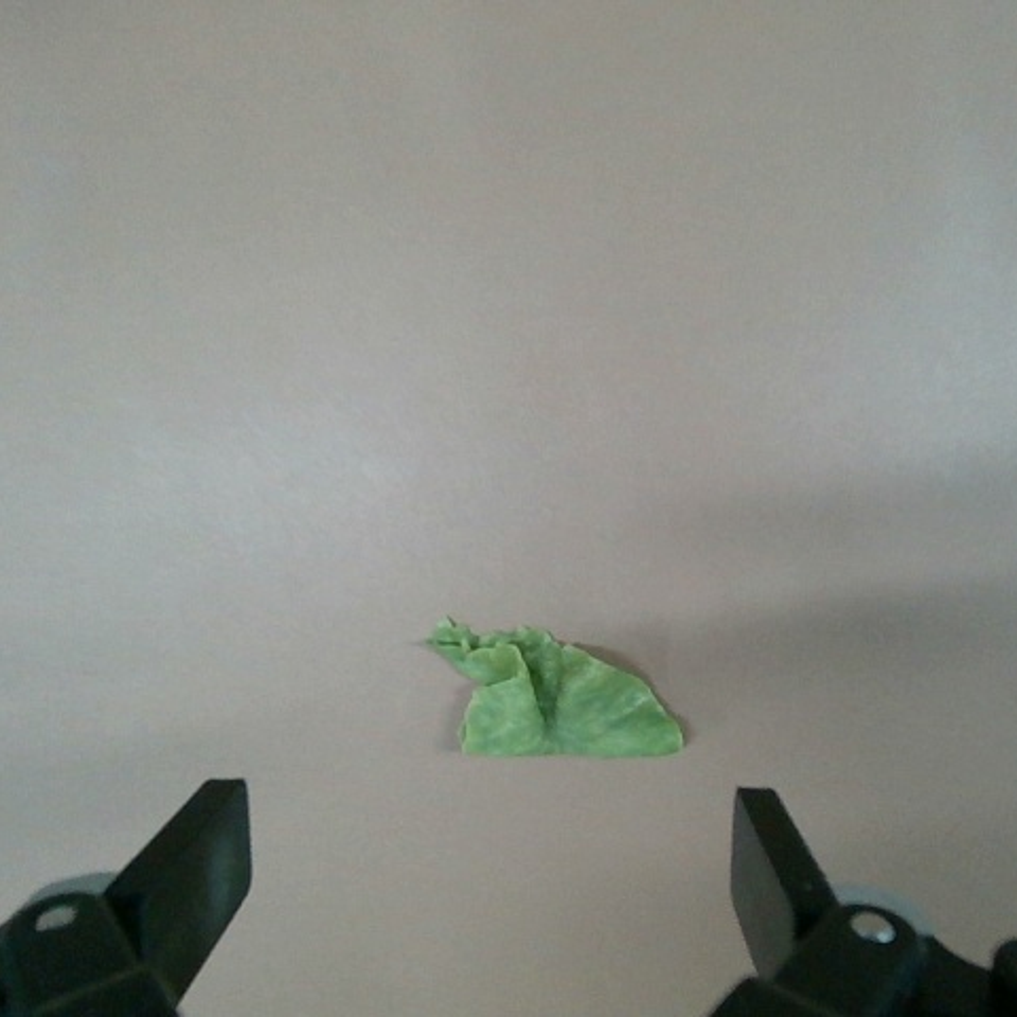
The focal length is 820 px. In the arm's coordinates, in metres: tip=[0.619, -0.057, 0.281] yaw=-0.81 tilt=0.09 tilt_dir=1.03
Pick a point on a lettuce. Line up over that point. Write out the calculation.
Lettuce: pixel (560, 704)
Where the gripper would land: (541, 632)
Gap right in the image ≈ 0.010 m
Gap up in the image ≈ -0.039 m
Image right, in the arm's axes = (cos(yaw), sin(yaw)) = (cos(-0.81), sin(-0.81)) = (0.689, -0.724)
Image up, in the arm's axes = (-sin(yaw), cos(yaw)) = (0.724, 0.689)
Move = gap right × image right + gap up × image up = 0.010 × (0.689, -0.724) + (-0.039) × (0.724, 0.689) = (-0.021, -0.034) m
Target = tip + move = (0.619, -0.057) + (-0.021, -0.034) = (0.598, -0.091) m
Distance to move = √((-0.021)² + (-0.034)²) = 0.040 m
Already lined up (within 0.02 m)? 0.040 ≥ 0.02, so no
